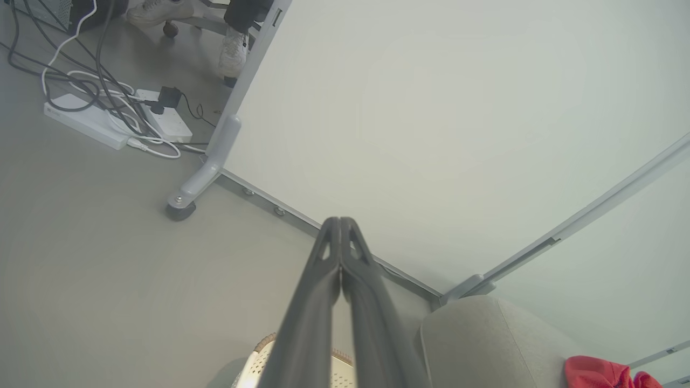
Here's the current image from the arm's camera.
Give me the depth of pixel x=193, y=373. In m, please. Format: JSON
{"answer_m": 0.463}

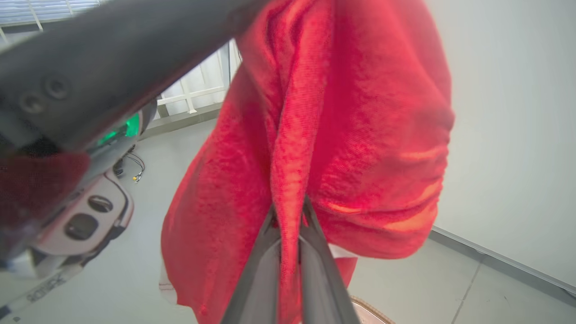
Give me the depth of pixel x=149, y=217. In m, please. Format: JSON
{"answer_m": 0.708}

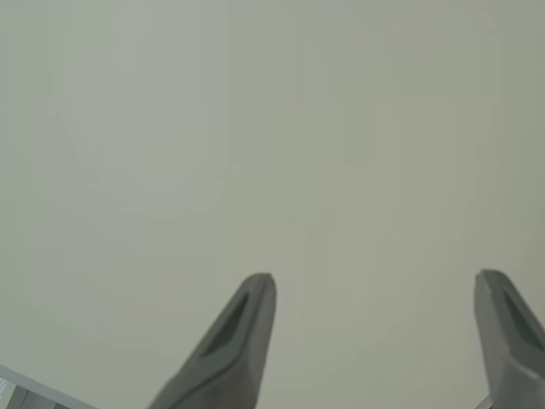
Give me the depth of pixel x=505, y=332. In m, please. Format: JSON
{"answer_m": 0.082}

